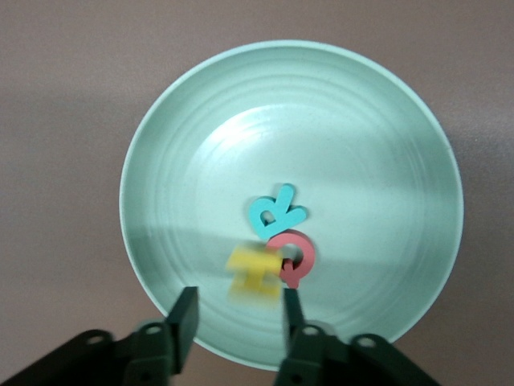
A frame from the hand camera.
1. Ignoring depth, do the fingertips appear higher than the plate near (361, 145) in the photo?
No.
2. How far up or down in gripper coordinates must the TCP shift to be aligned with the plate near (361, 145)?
Up by 0.091 m.
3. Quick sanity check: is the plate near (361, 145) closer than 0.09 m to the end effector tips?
No.
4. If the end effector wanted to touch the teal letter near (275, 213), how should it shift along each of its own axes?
Right by 0.020 m; up by 0.048 m; forward by 0.037 m.
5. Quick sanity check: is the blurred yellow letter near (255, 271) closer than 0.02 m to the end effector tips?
No.
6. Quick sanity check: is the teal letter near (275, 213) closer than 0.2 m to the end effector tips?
Yes.
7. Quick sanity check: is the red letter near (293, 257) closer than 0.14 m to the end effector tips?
Yes.
